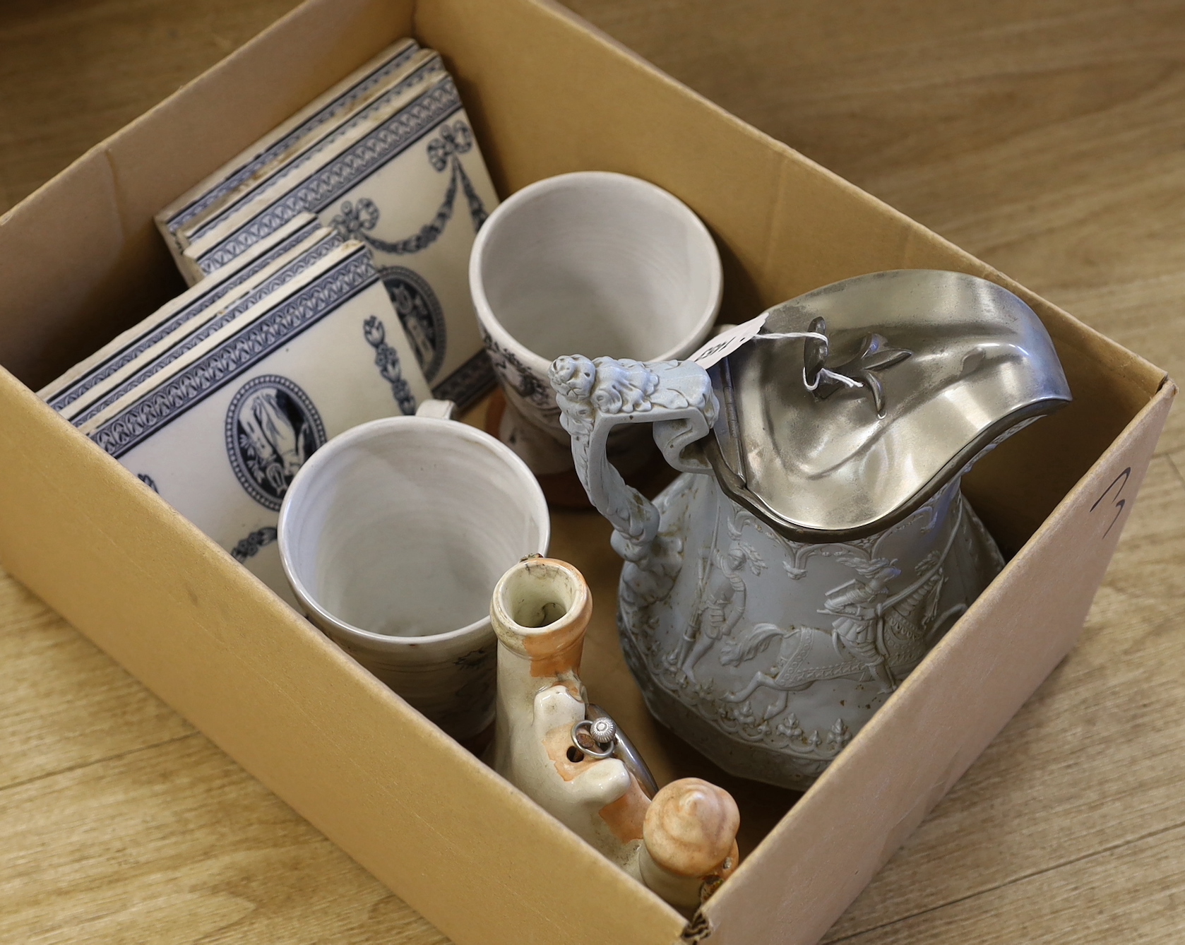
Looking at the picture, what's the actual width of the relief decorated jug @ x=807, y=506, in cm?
20.0
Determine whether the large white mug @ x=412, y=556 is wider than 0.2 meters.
No
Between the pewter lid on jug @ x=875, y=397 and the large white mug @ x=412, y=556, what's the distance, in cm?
25.5
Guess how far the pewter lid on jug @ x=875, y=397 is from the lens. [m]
0.784
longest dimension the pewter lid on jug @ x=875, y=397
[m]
0.130
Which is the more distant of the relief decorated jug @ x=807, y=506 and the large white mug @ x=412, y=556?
large white mug
